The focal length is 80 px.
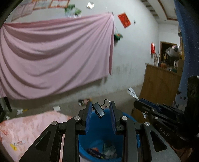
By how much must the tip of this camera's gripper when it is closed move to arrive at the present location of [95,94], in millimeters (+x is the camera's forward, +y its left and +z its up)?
(1198, 81, -149)

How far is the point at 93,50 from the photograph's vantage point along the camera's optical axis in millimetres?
973

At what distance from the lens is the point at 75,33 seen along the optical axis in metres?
0.775

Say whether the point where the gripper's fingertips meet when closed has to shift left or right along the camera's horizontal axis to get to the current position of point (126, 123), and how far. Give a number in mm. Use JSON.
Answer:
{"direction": "right", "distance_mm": 28}

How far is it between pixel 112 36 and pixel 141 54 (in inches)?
46.40

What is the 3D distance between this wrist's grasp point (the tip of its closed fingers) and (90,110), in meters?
0.031

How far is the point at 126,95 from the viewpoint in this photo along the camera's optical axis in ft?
4.923

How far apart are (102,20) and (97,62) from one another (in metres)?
0.701

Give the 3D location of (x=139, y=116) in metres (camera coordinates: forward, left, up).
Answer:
(0.750, -0.469, -0.380)

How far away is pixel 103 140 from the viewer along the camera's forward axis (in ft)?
1.363

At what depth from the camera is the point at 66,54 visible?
814 millimetres

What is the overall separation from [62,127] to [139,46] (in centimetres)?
210.8

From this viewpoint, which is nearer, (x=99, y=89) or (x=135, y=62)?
(x=99, y=89)

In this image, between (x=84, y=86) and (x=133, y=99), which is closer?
(x=84, y=86)

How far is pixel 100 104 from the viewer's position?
1.153 metres

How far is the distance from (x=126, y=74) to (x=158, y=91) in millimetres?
1099

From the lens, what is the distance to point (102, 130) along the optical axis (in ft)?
1.296

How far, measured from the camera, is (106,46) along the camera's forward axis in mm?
1035

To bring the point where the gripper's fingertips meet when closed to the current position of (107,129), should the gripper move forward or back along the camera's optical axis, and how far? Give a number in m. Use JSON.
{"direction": "forward", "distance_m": 0.260}

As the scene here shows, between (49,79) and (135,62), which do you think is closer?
(49,79)

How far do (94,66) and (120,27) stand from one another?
38.11 inches

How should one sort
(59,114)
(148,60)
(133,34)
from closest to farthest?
(59,114) < (133,34) < (148,60)

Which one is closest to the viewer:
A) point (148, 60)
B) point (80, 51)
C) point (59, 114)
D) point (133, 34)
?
point (59, 114)

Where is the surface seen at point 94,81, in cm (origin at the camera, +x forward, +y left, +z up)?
(122.7, 9.2, 4.1)

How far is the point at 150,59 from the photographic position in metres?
2.155

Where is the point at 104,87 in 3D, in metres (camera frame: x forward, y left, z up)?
(1.386, -0.081, -0.064)

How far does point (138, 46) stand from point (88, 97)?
1.659m
